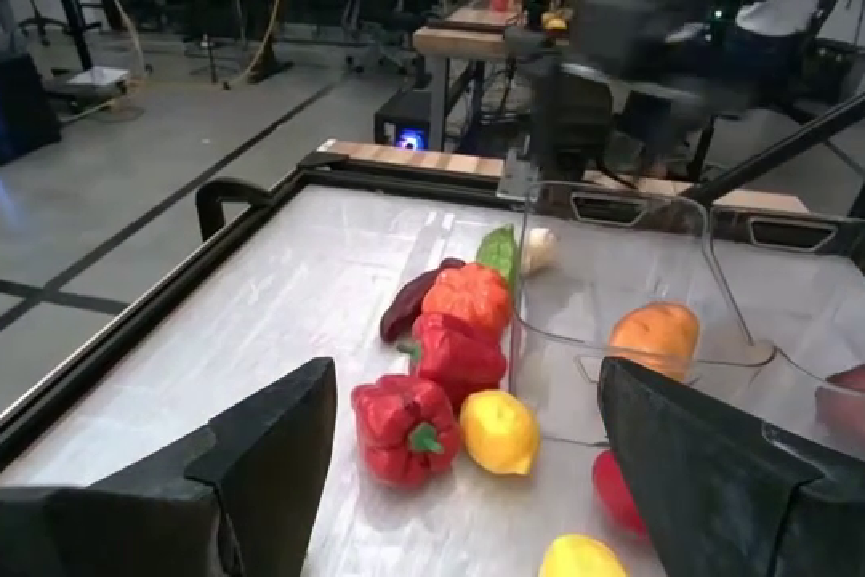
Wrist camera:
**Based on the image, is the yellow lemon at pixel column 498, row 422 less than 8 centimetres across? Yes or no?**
yes

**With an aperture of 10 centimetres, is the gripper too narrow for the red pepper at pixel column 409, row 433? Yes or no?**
no

